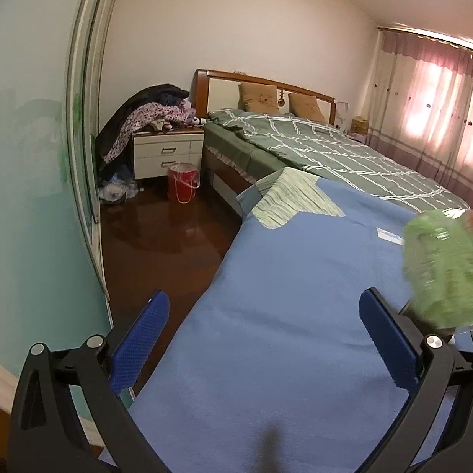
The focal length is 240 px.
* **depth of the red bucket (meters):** 1.69
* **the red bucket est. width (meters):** 0.23
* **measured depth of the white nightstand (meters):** 1.71
